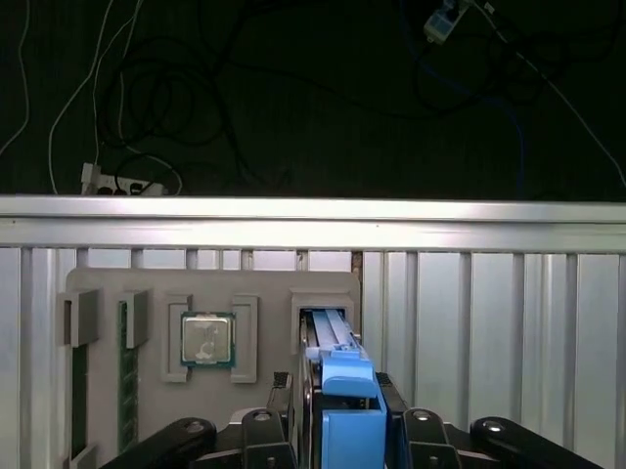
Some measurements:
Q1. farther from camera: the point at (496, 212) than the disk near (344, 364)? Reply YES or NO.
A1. YES

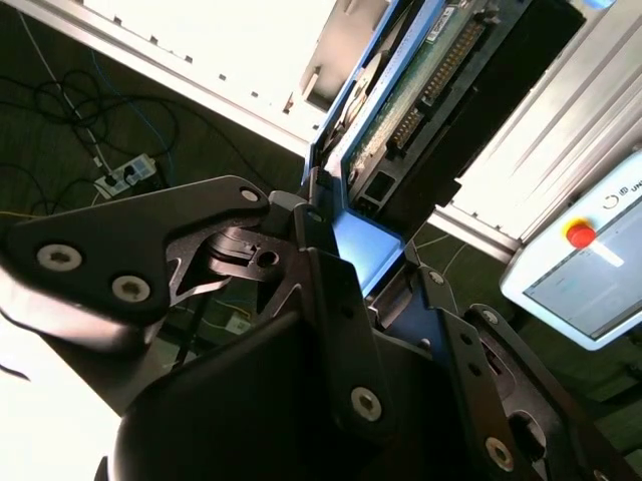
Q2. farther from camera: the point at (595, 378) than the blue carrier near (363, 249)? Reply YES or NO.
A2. YES

